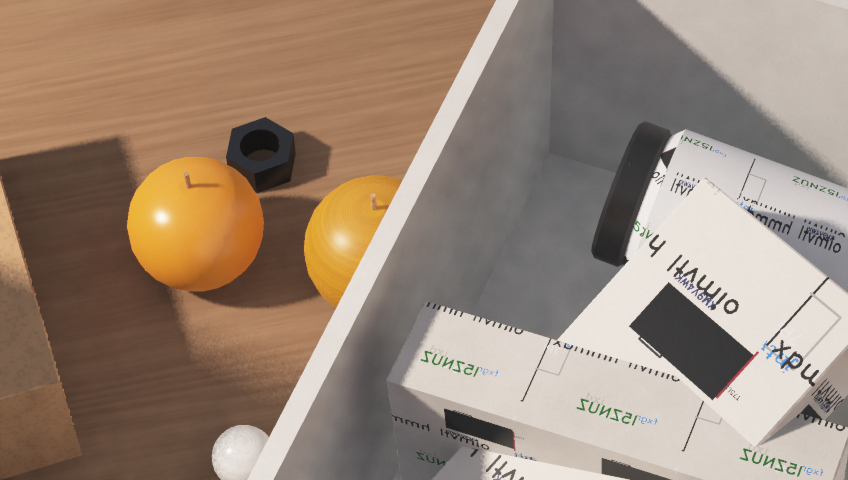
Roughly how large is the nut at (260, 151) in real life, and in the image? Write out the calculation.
Actual size ≈ 3.6 cm
Opposite edges: (250, 122), (273, 187)
Size in the image = √((273 − 250)² + (187 − 122)²) = 69 px
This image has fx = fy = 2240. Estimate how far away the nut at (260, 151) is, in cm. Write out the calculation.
Depth = focal length × actual size ÷ size in the image = 2240 × 3.6 ÷ 69 = 116.9 cm
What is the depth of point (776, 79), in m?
1.04
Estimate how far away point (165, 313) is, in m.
1.11
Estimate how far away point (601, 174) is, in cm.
114.6
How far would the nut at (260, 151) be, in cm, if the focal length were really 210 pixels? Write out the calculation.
Depth = focal length × actual size ÷ size in the image = 210 × 3.6 ÷ 69 = 11.0 cm
